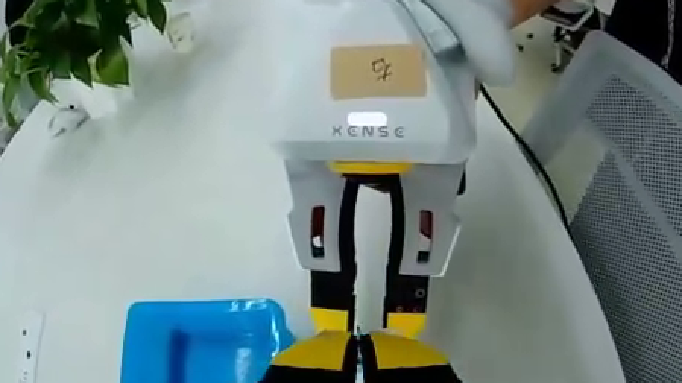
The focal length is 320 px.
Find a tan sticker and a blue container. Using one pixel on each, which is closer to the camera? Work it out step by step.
Tan sticker: pixel (366, 72), depth ≈ 8.0 cm
Blue container: pixel (196, 357), depth ≈ 20.1 cm
Depths: 8.0 < 20.1
Closer: tan sticker
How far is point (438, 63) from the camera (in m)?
0.09
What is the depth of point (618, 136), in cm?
23.5
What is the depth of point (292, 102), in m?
0.08
